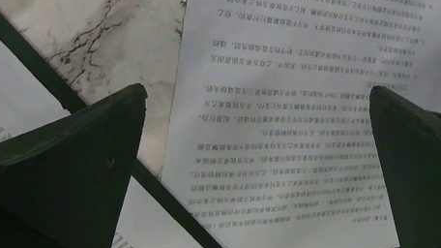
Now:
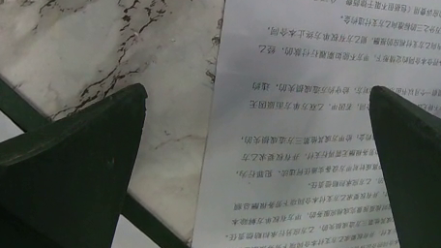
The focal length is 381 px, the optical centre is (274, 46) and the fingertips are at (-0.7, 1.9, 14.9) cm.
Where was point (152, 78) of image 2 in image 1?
[131, 32]
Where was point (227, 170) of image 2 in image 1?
[192, 113]
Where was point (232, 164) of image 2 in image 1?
[196, 109]
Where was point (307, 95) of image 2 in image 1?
[257, 53]
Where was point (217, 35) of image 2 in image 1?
out of view
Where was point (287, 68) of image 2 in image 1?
[241, 29]
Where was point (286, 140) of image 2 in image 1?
[241, 91]
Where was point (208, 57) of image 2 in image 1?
[176, 17]
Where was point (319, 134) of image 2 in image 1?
[268, 87]
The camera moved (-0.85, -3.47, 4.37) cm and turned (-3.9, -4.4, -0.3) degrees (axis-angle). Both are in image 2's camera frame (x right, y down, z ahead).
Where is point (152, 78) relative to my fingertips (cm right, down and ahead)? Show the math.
Same point in image 1: (131, 32)
Lens distortion: small
Without the rotation = (131, 32) rotated by (3.9, 4.4, 0.3) degrees = (163, 6)
Shift in y = 6 − 78 = -72 px
Pixels from centre = 6 − 46 = -40 px
Depth = (focal length × move down − pixels from centre × move ahead) ÷ shift = (381 × (-3.47) − (-40) × 4.37) ÷ (-72) = (-1322.07 − (-174.8)) ÷ (-72) = -1147.27 ÷ (-72) = 15.9 cm
Right of the camera = (x − centre x) × depth ÷ focal length = (152 − 274) × 15.9 ÷ 381 = -5.1 cm
Down from the camera = (y − centre y) × depth ÷ focal length = (78 − 46) × 15.9 ÷ 381 = 1.3 cm
Offset = (right, down, depth) − fingertips = (-5.1, 1.3, 15.9) − (-0.7, 1.9, 14.9) = (-4.4, -0.6, 1.0) cm
Would closing now pinch that exact spot? maybe
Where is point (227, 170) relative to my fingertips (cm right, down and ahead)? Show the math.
Same point in image 1: (192, 113)
Lens distortion: small
Without the rotation = (192, 113) rotated by (3.9, 4.4, 0.3) degrees = (223, 85)
Shift in y = 85 − 170 = -85 px
Pixels from centre = 85 − 46 = 39 px
Depth = (focal length × move down − pixels from centre × move ahead) ÷ shift = (381 × (-3.47) − 39 × 4.37) ÷ (-85) = (-1322.07 − 170.43) ÷ (-85) = -1492.5 ÷ (-85) = 17.6 cm
Right of the camera = (x − centre x) × depth ÷ focal length = (227 − 274) × 17.6 ÷ 381 = -2.2 cm
Down from the camera = (y − centre y) × depth ÷ focal length = (170 − 46) × 17.6 ÷ 381 = 5.7 cm
Offset = (right, down, depth) − fingertips = (-2.2, 5.7, 17.6) − (-0.7, 1.9, 14.9) = (-1.5, 3.8, 2.7) cm
Would closing now pinch that exact spot? no
